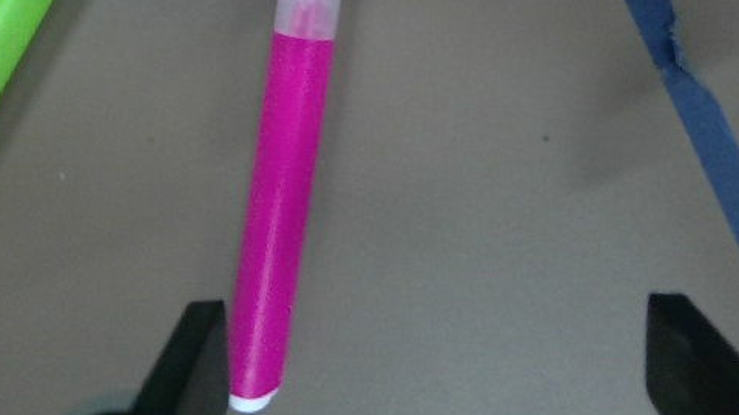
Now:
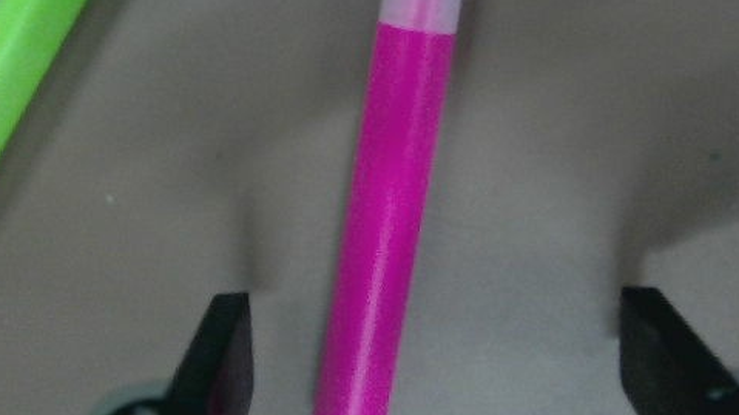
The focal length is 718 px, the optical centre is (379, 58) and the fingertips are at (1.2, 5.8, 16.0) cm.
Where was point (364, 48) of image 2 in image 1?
[265, 51]
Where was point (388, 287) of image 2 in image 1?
[281, 247]
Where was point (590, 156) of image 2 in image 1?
[446, 138]
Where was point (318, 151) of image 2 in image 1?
[230, 135]
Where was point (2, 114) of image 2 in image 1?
out of view
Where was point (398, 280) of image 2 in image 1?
[291, 240]
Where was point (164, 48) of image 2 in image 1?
[107, 53]
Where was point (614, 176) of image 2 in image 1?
[466, 155]
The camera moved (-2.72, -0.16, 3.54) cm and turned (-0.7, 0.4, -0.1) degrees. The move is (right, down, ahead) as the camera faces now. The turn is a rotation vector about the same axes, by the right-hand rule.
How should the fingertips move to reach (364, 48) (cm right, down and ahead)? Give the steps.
In image 1: (265, 51)
Lens distortion: small
Corrected for the turn = (265, 51) rotated by (0.7, -0.4, 0.1) degrees = (260, 42)
Disparity in x = 260 - 364 = -104 px
Pixels from centre = 260 - 379 = -119 px
Depth = (focal length · move right - pixels from centre · move ahead) / disparity = (718 · (-2.72) - (-119) · 3.54) / (-104) = (-1952.96 - (-421.26)) / (-104) = -1531.7 / (-104) = 14.7 cm
Right of the camera = (x - centre x) · depth / focal length = (364 - 379) · 14.7 / 718 = -0.3 cm
Down from the camera = (y - centre y) · depth / focal length = (48 - 58) · 14.7 / 718 = -0.2 cm
From the fingertips = (right, down, depth) - fingertips = (-0.3, -0.2, 14.7) - (1.2, 5.8, 16.0) = (-1.5, -6.0, -1.3) cm
Between the fingers? no
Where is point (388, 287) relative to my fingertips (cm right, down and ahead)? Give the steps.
In image 1: (281, 247)
Lens distortion: small
Corrected for the turn = (281, 247) rotated by (0.7, -0.4, 0.1) degrees = (276, 238)
Disparity in x = 276 - 388 = -112 px
Pixels from centre = 276 - 379 = -103 px
Depth = (focal length · move right - pixels from centre · move ahead) / disparity = (718 · (-2.72) - (-103) · 3.54) / (-112) = (-1952.96 - (-364.62)) / (-112) = -1588.34 / (-112) = 14.2 cm
Right of the camera = (x - centre x) · depth / focal length = (388 - 379) · 14.2 / 718 = 0.2 cm
Down from the camera = (y - centre y) · depth / focal length = (287 - 58) · 14.2 / 718 = 4.5 cm
From the fingertips = (right, down, depth) - fingertips = (0.2, 4.5, 14.2) - (1.2, 5.8, 16.0) = (-1.0, -1.3, -1.8) cm
Between the fingers? maybe
